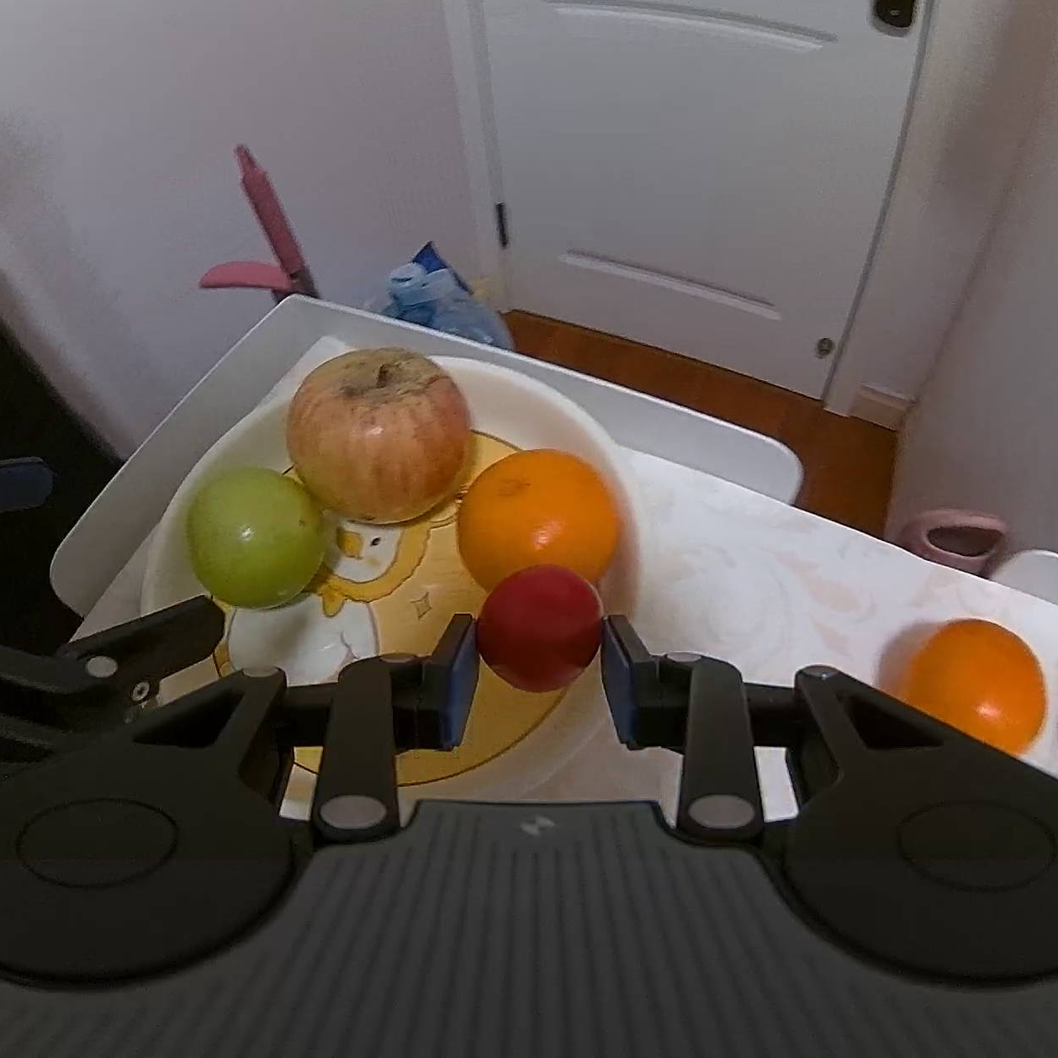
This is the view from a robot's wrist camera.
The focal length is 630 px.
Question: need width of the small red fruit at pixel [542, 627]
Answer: Approximately 1.1 inches

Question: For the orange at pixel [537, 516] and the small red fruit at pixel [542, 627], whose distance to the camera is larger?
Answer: The orange

